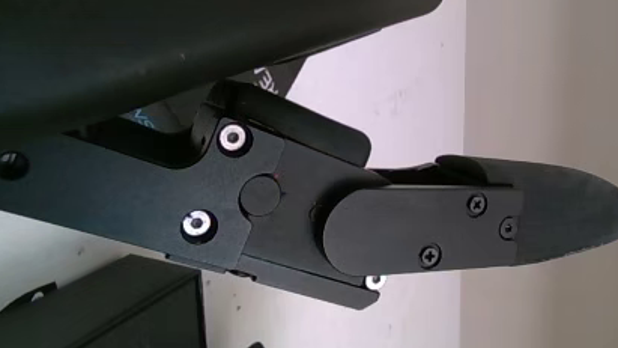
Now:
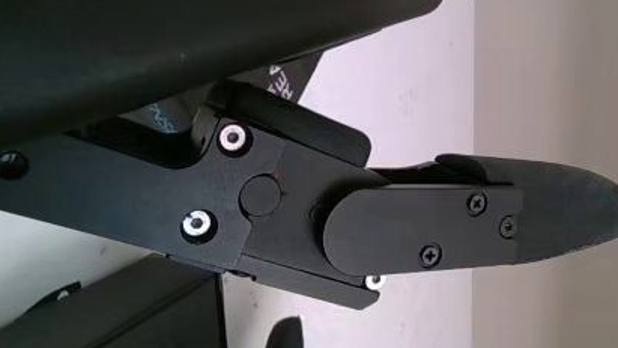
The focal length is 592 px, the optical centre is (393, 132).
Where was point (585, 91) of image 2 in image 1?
[576, 93]
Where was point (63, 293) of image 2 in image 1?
[38, 294]
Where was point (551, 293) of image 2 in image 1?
[539, 295]
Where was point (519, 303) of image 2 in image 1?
[508, 305]
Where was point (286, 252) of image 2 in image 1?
on the gripper
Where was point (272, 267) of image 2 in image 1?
on the gripper
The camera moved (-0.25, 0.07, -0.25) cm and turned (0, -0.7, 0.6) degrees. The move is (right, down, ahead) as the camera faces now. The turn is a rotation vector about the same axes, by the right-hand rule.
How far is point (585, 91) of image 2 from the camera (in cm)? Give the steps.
In image 1: (576, 93)
Lens distortion: small
With the camera's turn undone = (576, 93) rotated by (0, 0.7, -0.6) degrees = (584, 91)
Shift in x = 584 - 585 = -1 px, too small to triangulate
Depth by eye ≈ 48.0 cm
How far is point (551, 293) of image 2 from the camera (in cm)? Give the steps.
In image 1: (539, 295)
Lens distortion: small
With the camera's turn undone = (539, 295) rotated by (0, 0.7, -0.6) degrees = (548, 294)
Shift in x = 548 - 551 = -3 px, too small to triangulate
Depth by eye ≈ 53.4 cm
